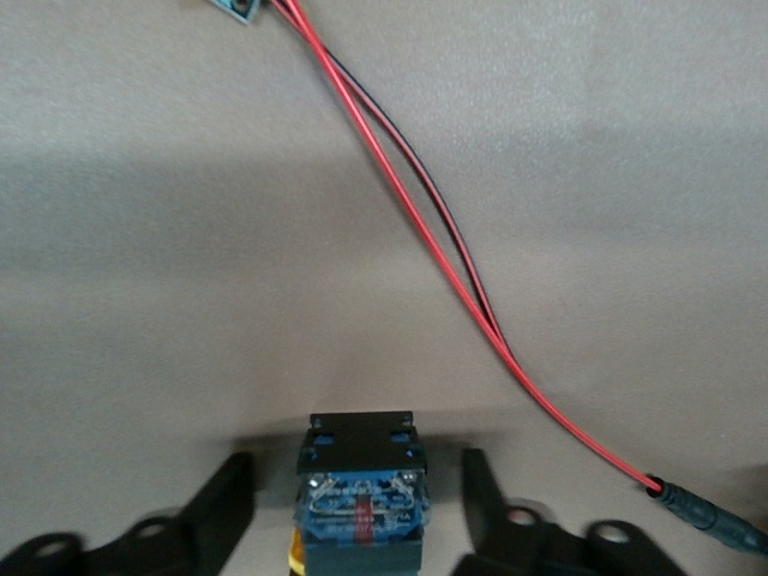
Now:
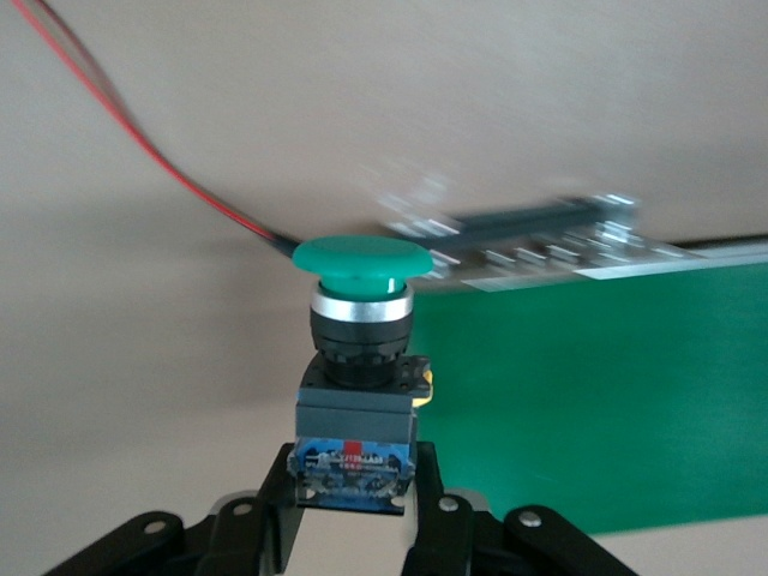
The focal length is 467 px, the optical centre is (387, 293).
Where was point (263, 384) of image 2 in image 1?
out of view
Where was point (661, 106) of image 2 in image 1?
out of view
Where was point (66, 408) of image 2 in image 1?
out of view
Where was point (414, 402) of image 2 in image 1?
moved
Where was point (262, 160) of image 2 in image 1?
[670, 380]
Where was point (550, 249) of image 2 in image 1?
out of view
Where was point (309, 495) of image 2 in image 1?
moved
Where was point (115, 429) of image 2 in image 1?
out of view
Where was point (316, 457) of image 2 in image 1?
moved
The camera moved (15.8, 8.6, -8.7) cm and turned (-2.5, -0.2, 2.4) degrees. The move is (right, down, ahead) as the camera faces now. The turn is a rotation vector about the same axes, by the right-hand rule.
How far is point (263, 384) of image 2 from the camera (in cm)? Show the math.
In image 1: out of view, so can't triangulate
Depth by eye ≈ 28.0 cm
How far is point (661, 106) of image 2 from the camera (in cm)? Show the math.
In image 1: out of view, so can't triangulate
Depth by eye ≈ 24.7 cm
